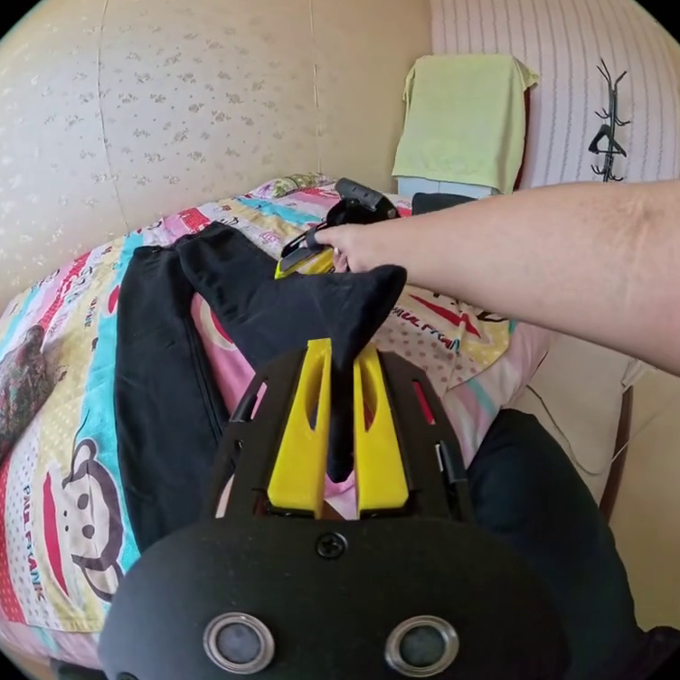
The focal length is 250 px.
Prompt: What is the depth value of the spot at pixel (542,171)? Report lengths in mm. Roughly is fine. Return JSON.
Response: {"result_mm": 1450}

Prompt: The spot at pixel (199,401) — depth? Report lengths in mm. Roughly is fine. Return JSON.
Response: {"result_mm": 294}

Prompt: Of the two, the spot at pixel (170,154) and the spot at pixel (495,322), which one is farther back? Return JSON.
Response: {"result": "spot at pixel (170,154)"}

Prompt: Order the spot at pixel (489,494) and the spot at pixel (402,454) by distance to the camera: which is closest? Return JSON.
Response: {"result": "spot at pixel (402,454)"}

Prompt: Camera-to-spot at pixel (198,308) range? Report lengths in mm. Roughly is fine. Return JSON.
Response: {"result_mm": 498}

